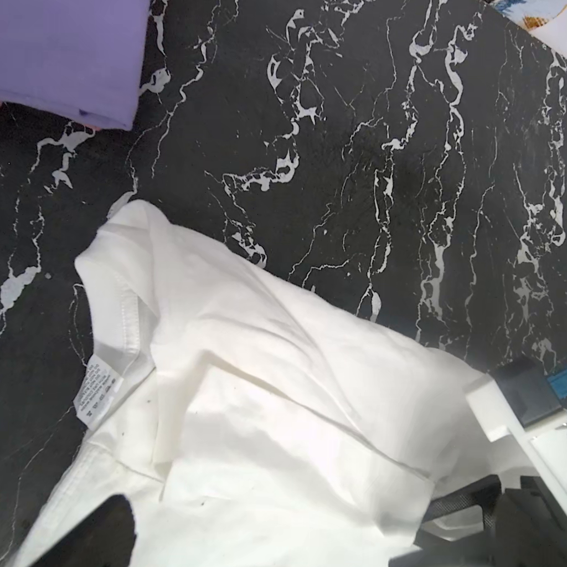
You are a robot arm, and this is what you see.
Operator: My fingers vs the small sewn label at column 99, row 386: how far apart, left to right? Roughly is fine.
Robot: 125 mm left or so.
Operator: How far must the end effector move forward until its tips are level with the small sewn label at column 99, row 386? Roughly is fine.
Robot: 110 mm from the fingertips.
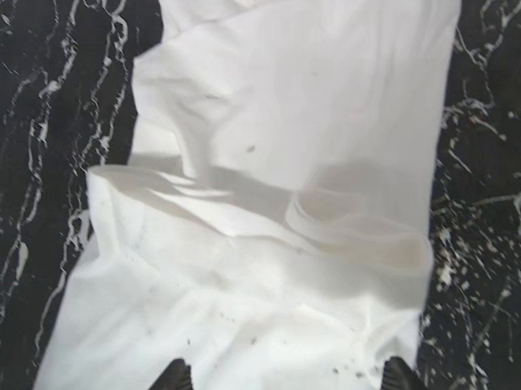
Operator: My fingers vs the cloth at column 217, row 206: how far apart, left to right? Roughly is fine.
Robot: 45 mm left or so.
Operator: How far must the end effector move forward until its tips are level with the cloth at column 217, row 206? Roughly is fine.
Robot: 118 mm from the fingertips.
